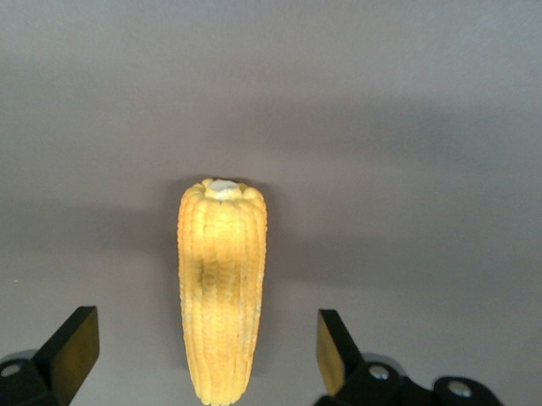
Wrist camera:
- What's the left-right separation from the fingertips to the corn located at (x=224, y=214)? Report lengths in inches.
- right: 0.2 inches
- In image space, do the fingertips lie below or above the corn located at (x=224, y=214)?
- below
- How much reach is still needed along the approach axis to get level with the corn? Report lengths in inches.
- 1.3 inches
